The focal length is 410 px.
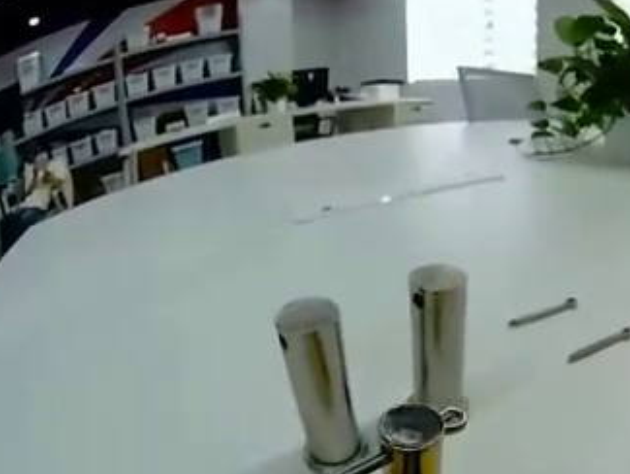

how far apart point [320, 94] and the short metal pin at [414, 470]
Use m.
About 3.83 metres
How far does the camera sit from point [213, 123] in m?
About 3.16 metres
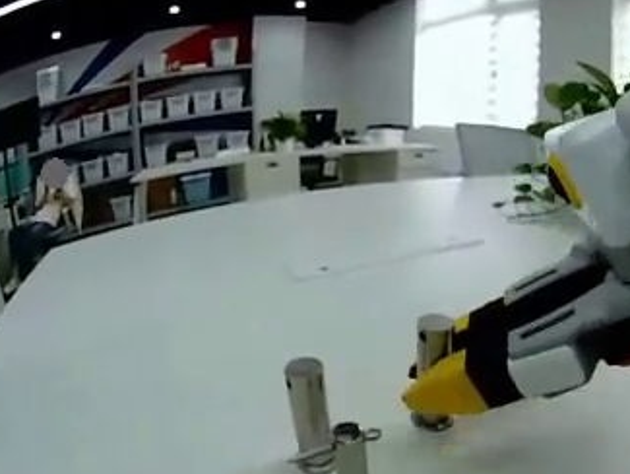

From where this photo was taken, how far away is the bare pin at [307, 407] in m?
About 0.19 metres
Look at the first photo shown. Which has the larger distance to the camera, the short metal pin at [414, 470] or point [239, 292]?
Point [239, 292]
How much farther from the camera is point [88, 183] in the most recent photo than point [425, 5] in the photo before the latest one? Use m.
0.81 metres
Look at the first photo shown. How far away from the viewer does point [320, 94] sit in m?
About 3.65 metres
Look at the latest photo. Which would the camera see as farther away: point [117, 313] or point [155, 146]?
Point [155, 146]
